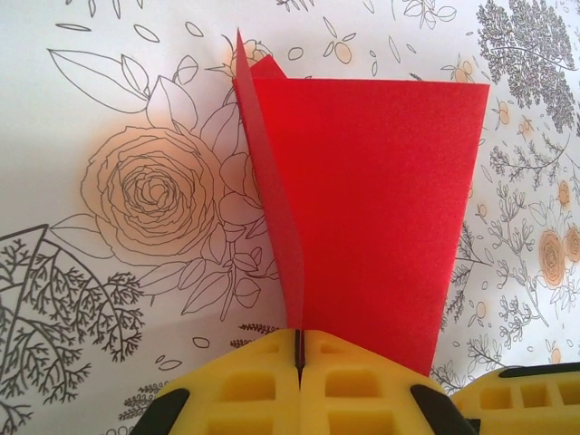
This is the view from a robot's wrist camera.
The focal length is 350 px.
3D dist point column 323, row 164 to point column 511, row 280 (inches) ... 7
range to point column 323, row 164 (inches) ... 4
camera range to point column 209, row 304 (inches) ... 4
range to point column 4, row 200 (inches) ... 3
point column 263, row 68 distance from lens (inches) ... 5
